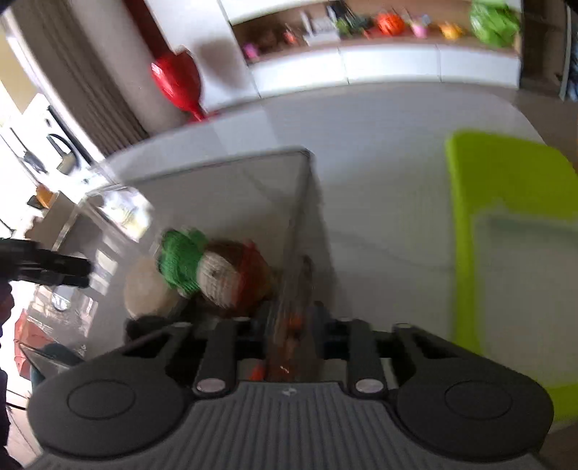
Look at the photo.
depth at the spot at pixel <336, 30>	1457 millimeters
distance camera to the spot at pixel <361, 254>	364 millimeters
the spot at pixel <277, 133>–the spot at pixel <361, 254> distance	386 millimeters
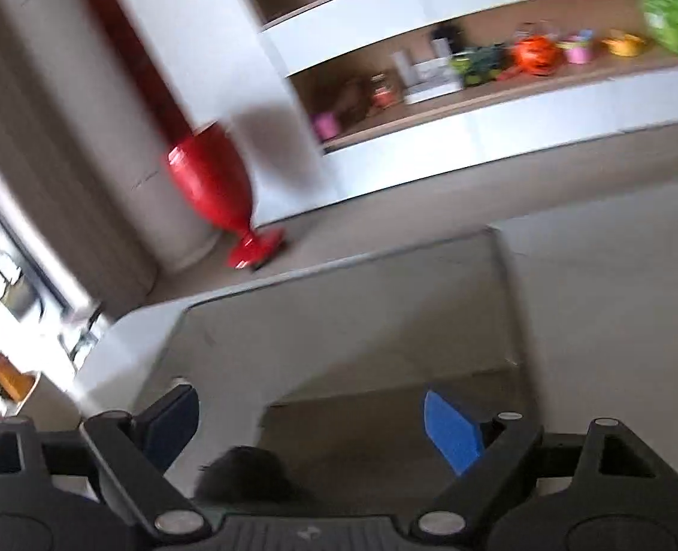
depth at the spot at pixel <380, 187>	1968 millimeters
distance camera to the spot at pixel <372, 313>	498 millimeters
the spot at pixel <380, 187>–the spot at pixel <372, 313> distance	1540 millimeters
